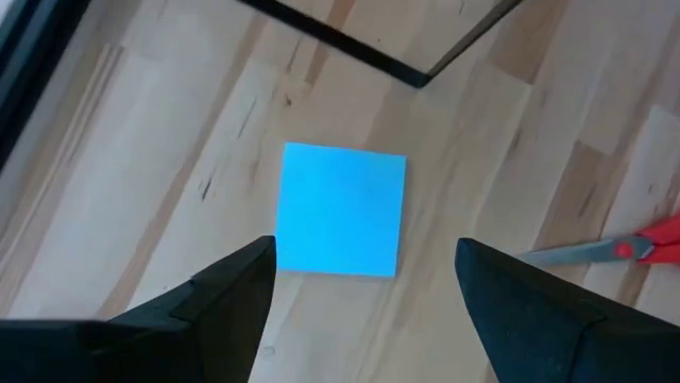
3D dist the spot at pixel (571, 292) to the light-blue square notepad at (340, 209) = 6.2 inches
3D dist the spot at pixel (589, 180) to the spot at pixel (479, 18) = 5.4 inches
3D dist the spot at pixel (209, 173) to the spot at pixel (136, 137) = 1.9 inches
3D dist the spot at pixel (503, 292) to the spot at pixel (313, 35) = 7.8 inches
lens-to-light-blue square notepad at (340, 209) distance = 8.6 inches
farther from viewpoint the spot at pixel (589, 180) vs the spot at pixel (503, 292) = the spot at pixel (589, 180)
